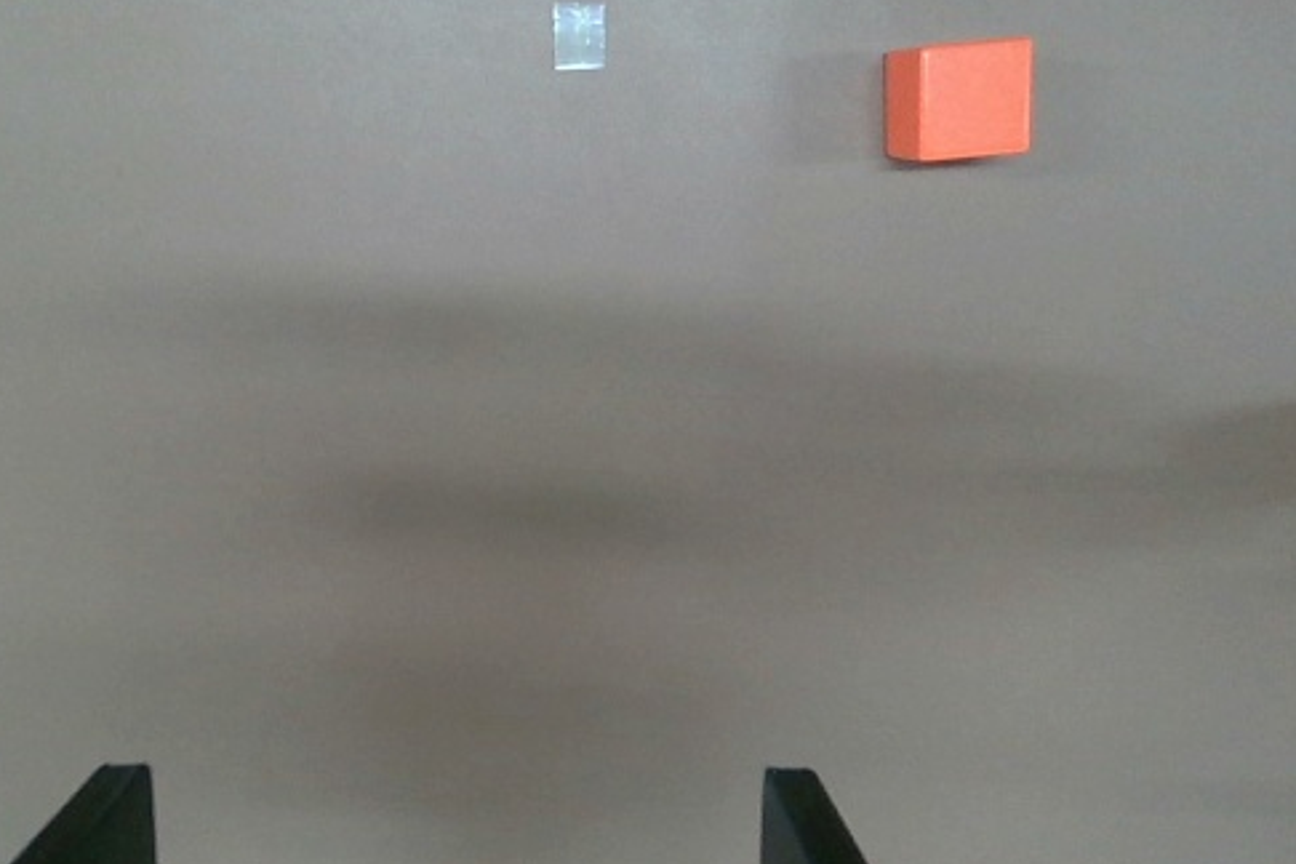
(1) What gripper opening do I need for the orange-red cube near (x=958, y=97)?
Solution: 62 millimeters.
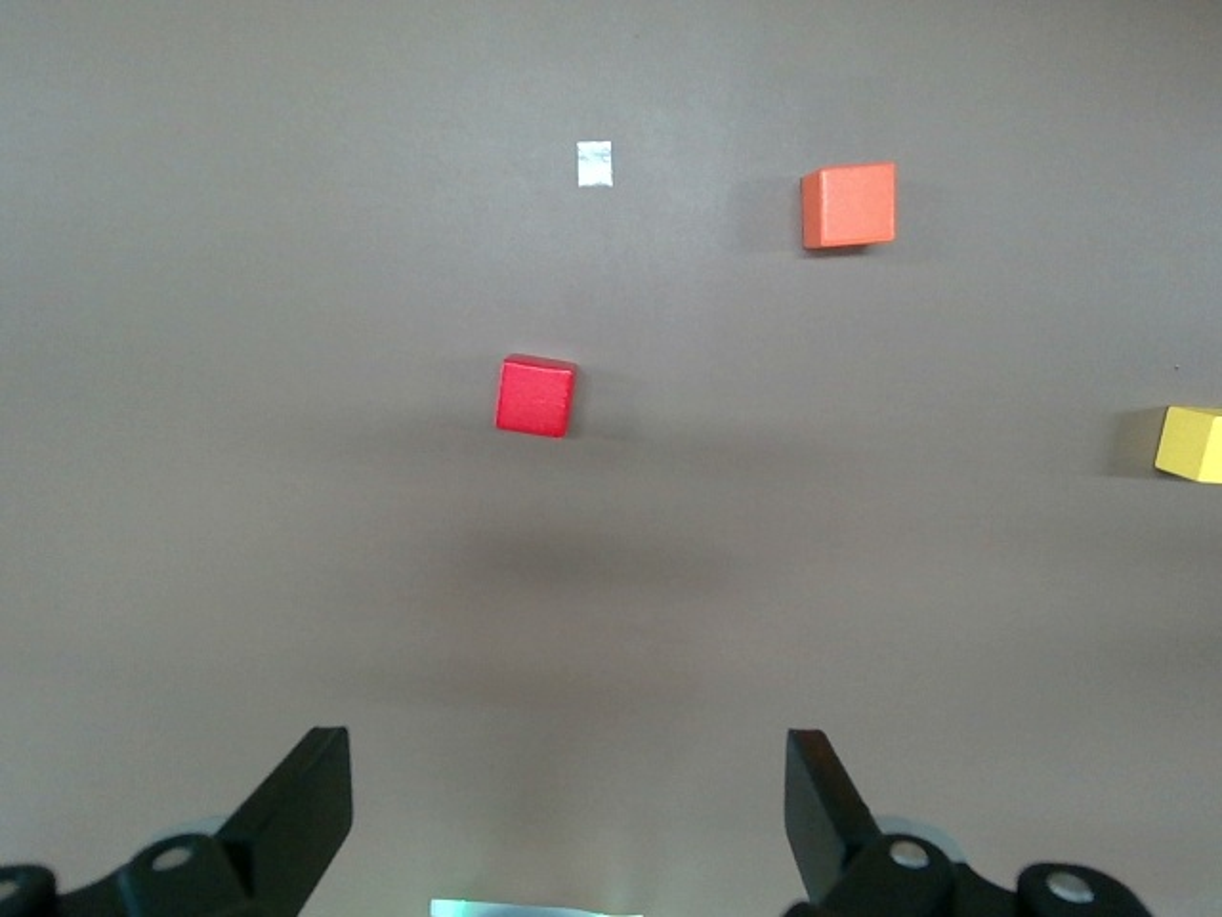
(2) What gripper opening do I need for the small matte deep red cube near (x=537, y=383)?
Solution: 51 millimeters.
